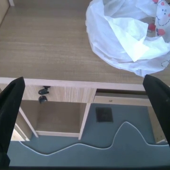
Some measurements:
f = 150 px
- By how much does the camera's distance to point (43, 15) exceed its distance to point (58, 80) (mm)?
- Approx. 149 millimeters.
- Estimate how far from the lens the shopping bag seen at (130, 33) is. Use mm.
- Approx. 362 millimeters.
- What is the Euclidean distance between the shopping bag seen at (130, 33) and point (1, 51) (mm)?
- Approx. 341 millimeters.
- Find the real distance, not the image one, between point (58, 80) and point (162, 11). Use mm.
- Approx. 389 millimeters.
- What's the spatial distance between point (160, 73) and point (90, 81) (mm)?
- Approx. 197 millimeters.
